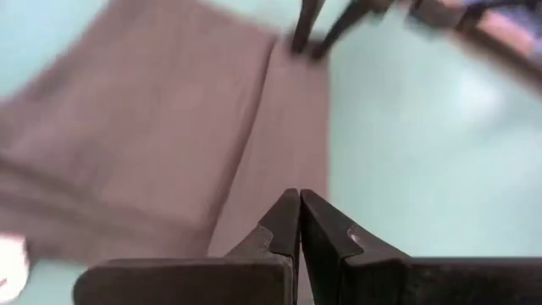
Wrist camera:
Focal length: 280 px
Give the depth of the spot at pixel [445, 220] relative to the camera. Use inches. 10.6 inches.
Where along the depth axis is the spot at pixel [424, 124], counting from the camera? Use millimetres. 332 millimetres.
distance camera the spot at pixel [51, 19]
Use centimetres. 23.8 centimetres.
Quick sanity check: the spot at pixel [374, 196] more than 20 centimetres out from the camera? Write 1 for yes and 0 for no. 1
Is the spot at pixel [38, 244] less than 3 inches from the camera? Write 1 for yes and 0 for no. 0
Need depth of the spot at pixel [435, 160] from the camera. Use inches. 12.2 inches.
